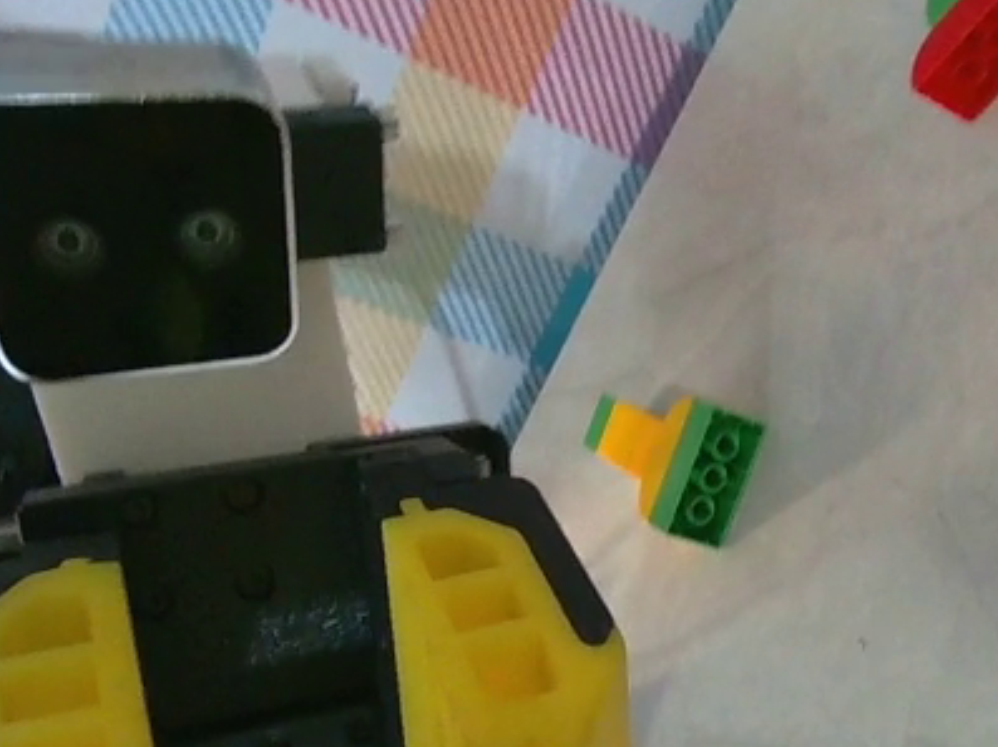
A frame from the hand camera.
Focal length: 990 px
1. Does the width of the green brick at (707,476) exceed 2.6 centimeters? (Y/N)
Y
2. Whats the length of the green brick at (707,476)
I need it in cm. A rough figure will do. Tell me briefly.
6 centimeters or so.
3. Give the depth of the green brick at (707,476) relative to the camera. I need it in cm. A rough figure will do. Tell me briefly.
Roughly 47 centimeters.
